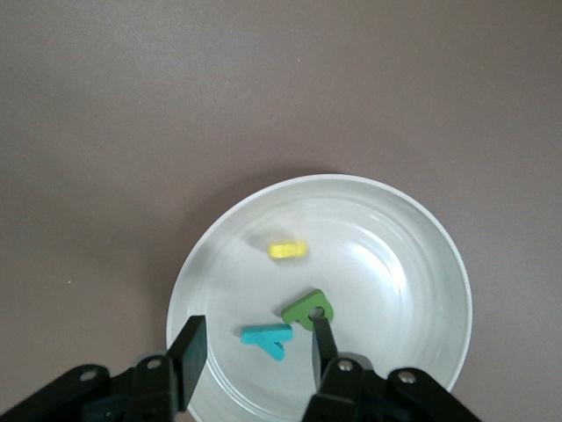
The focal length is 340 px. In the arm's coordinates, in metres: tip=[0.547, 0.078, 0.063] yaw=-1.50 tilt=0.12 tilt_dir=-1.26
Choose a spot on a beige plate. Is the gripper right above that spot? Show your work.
Beige plate: pixel (395, 238)
Spot straight below the gripper: (254, 294)
Error right in the image: about 0.096 m
Error up in the image: about 0.034 m
Image right, in the arm's axes = (cos(yaw), sin(yaw)) = (cos(-1.50), sin(-1.50)) = (0.071, -0.997)
Image up, in the arm's axes = (-sin(yaw), cos(yaw)) = (0.997, 0.071)
Move = error right * image right + error up * image up = 0.096 * (0.071, -0.997) + 0.034 * (0.997, 0.071) = (0.041, -0.093) m
Target = tip + move = (0.547, 0.078) + (0.041, -0.093) = (0.588, -0.015) m
Length of the move = sqrt(0.041^2 + (-0.093)^2) = 0.102 m
Lined up (within 0.02 m)? 0.102 >= 0.02, so no
